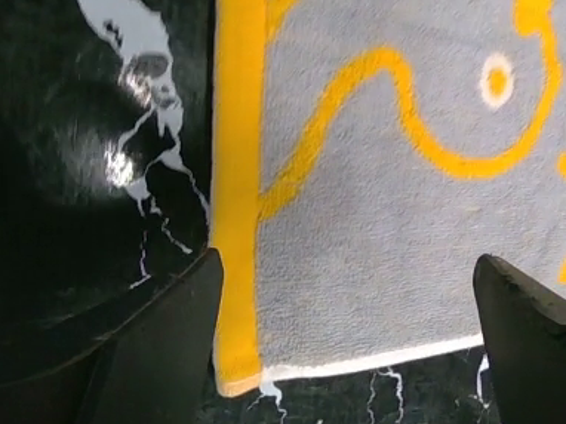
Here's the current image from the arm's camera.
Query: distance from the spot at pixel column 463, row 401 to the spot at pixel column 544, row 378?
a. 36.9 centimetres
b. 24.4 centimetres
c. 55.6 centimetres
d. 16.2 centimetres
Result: d
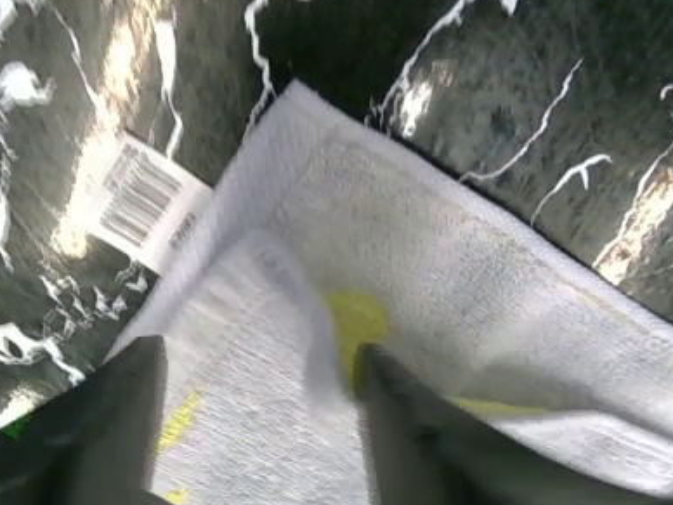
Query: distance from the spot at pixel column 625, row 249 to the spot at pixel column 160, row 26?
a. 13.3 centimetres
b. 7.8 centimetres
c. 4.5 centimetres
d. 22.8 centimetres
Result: a
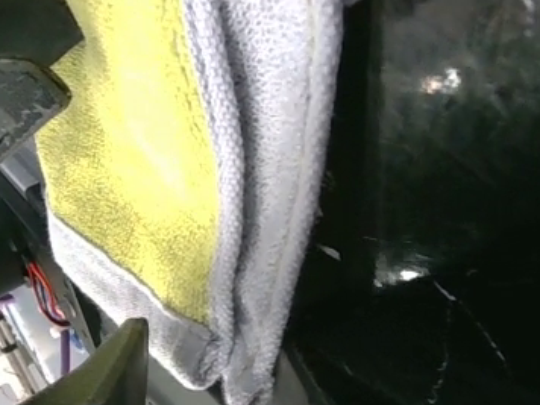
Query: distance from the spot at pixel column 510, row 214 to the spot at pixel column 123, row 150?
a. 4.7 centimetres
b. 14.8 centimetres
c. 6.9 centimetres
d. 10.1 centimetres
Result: d
